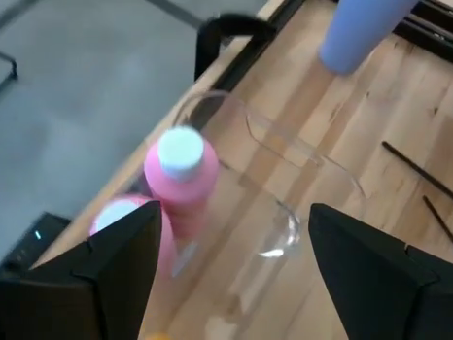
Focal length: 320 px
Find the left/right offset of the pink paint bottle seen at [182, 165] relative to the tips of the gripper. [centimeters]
left: 2.6 centimeters
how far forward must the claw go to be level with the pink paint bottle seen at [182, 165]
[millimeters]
73 millimeters
